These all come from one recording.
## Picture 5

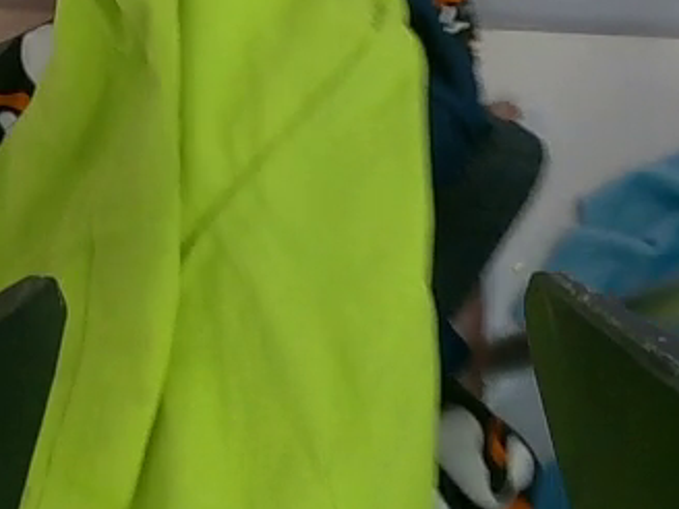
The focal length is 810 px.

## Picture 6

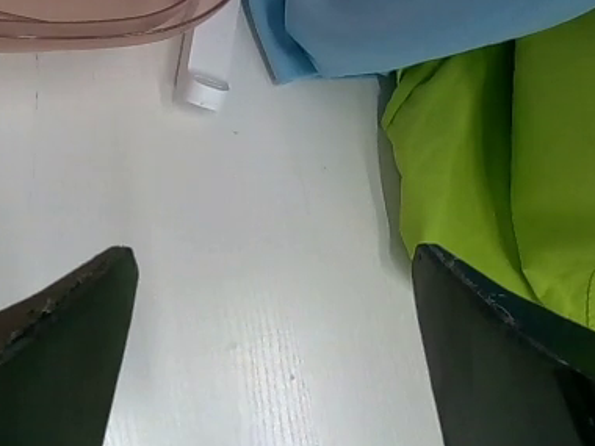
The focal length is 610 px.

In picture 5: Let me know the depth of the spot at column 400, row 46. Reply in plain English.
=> It's about 280 mm away.
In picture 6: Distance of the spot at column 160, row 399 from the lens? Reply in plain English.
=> It's about 351 mm away.
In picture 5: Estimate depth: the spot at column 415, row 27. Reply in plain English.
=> It's 357 mm away.
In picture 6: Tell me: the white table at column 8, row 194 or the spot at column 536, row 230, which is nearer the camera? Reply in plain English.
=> The white table at column 8, row 194 is the nearer one.
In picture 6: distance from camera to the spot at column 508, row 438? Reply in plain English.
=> It's about 91 mm away.
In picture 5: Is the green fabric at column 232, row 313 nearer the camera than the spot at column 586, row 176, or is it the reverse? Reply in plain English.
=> I'd say the green fabric at column 232, row 313.
